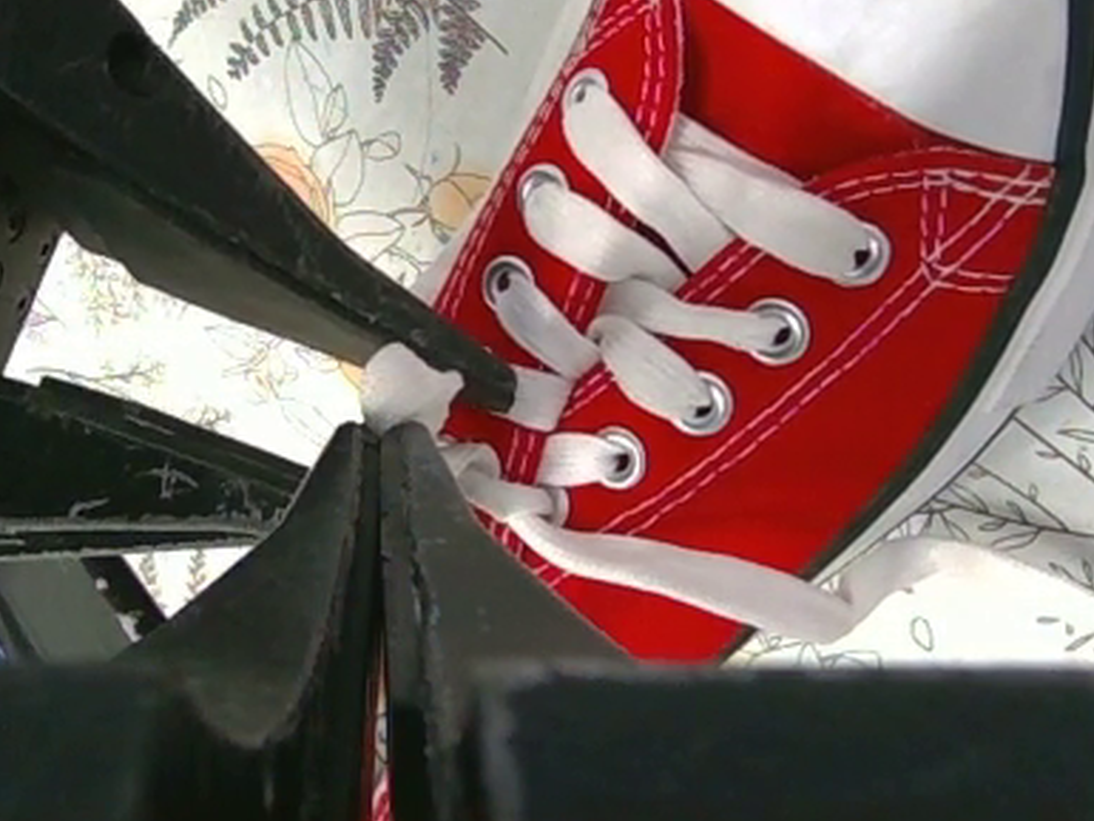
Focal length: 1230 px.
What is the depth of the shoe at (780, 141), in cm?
18.1
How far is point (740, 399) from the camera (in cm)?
18.5
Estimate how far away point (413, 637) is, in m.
0.08
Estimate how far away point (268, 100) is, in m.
0.29
